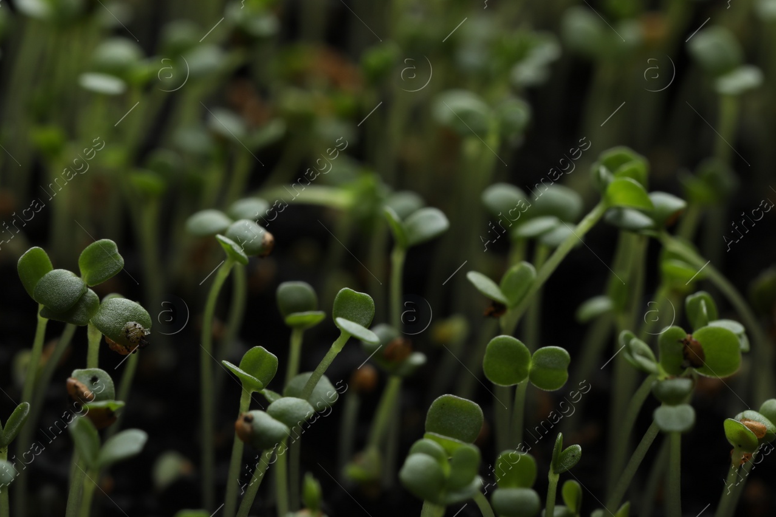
The distance of the thin green stem near (x=209, y=380) from the rounded green leaf near (x=454, y=418) is about 1.4 inches.
From the lens, the thin green stem near (x=209, y=380) is about 6.5 inches away.
